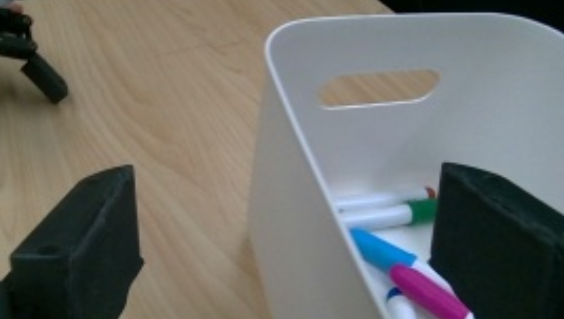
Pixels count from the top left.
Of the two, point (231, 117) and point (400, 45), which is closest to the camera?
point (400, 45)
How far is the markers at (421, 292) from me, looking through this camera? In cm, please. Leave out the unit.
27.9
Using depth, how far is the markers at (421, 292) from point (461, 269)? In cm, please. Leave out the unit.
20.0
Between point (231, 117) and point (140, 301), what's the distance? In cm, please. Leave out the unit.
18.3
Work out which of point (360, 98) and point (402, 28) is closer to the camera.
point (402, 28)
